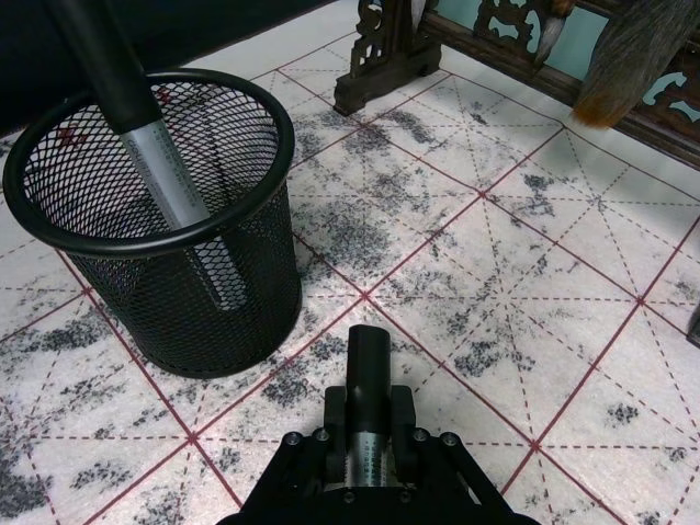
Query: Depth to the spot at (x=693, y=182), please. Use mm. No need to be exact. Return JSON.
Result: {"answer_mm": 275}
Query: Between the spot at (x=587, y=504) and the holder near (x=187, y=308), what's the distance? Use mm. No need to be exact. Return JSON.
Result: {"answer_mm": 167}
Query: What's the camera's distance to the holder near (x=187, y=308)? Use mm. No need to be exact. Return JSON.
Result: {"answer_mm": 147}
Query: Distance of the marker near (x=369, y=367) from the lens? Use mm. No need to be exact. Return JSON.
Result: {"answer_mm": 164}
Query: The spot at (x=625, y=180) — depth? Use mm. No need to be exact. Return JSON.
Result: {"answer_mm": 274}
